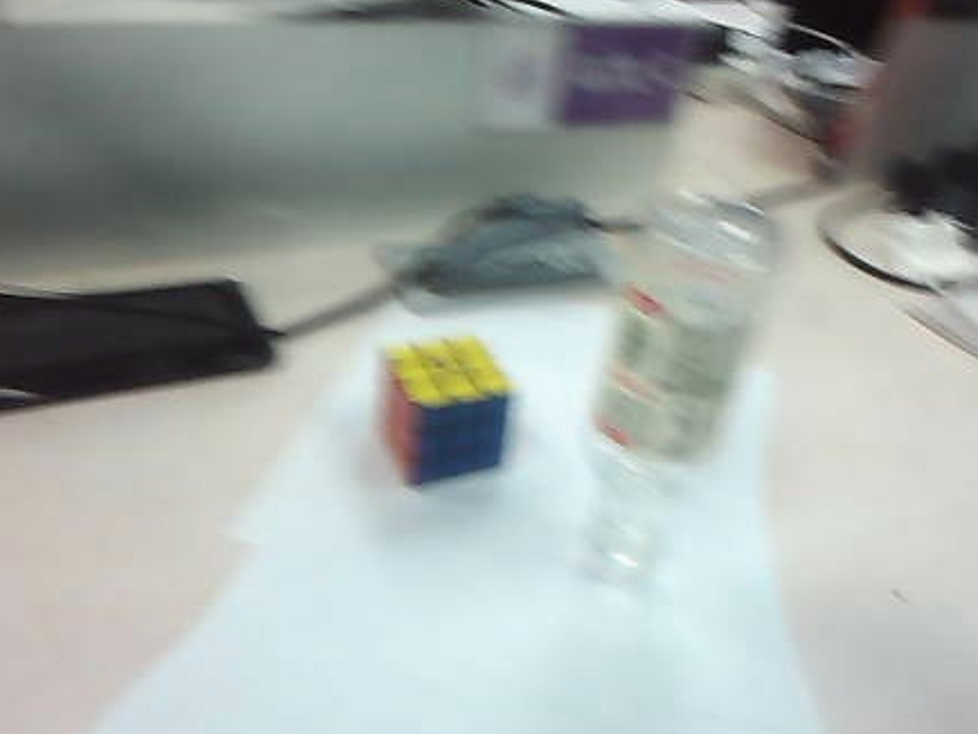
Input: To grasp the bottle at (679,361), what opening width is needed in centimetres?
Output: 5.4 cm.
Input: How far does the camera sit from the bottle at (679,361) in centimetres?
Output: 42.1 cm.
